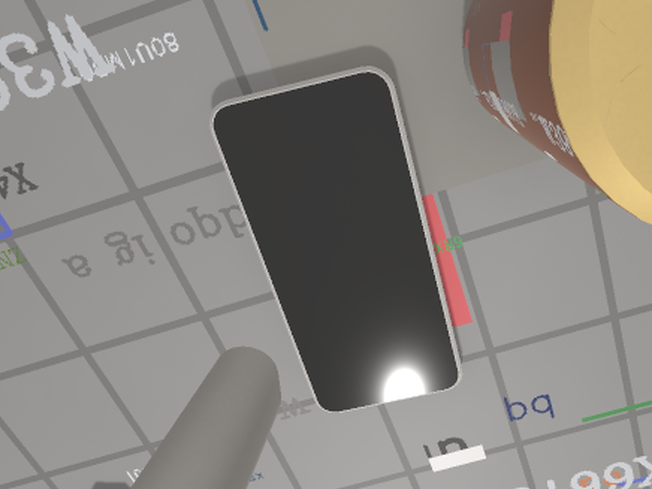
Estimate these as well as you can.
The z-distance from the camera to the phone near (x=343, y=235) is twenty centimetres.
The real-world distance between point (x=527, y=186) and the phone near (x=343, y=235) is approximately eight centimetres.
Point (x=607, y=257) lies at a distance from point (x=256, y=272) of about fifteen centimetres.
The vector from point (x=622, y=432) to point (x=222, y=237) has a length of twenty-two centimetres.
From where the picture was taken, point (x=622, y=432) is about twenty-two centimetres away.
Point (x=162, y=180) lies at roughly twenty-one centimetres from the camera.
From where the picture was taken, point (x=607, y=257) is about nineteen centimetres away.
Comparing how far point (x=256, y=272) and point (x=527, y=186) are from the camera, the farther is point (x=256, y=272).
